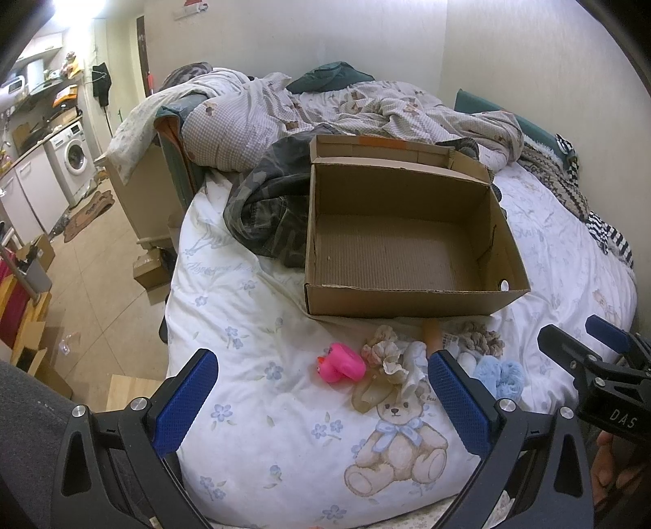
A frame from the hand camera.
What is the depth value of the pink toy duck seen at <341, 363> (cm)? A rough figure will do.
24

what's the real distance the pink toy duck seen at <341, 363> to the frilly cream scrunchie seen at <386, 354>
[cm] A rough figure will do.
5

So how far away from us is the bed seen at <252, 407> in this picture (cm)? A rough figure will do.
23

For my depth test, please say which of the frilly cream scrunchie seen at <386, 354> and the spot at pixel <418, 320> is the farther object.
spot at pixel <418, 320>

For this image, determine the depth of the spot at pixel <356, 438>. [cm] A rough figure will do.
21

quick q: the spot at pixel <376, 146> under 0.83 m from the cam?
Yes

